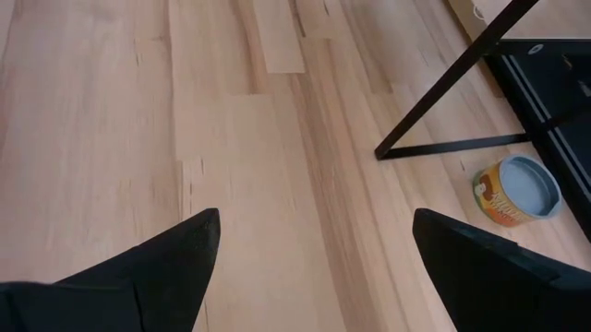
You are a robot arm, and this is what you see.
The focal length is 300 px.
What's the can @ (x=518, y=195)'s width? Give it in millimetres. Roughly 73 millimetres
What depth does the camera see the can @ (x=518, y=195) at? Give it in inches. Roughly 10.8 inches
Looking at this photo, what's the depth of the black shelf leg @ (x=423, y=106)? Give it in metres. Roughly 0.217 metres
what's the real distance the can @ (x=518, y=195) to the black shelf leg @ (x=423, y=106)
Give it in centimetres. Roughly 14.6 centimetres
